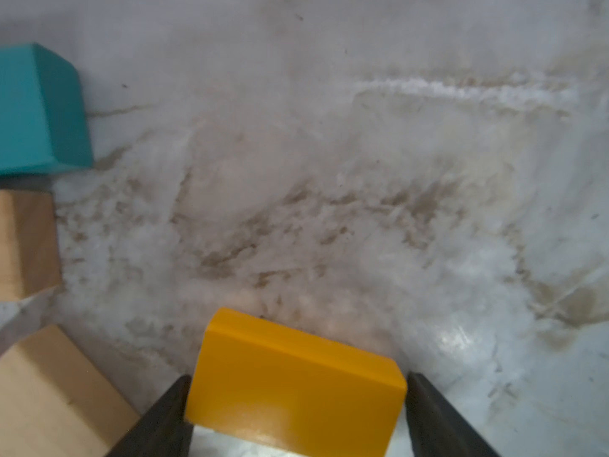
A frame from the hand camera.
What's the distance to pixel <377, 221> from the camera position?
92 mm
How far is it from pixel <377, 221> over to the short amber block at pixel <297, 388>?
52 mm
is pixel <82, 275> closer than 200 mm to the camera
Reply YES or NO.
YES
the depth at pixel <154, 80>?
87 mm
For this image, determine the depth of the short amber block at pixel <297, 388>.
80 mm
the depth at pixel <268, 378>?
80 mm
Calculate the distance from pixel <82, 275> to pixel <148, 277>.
22 mm
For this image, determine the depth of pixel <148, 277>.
93 mm
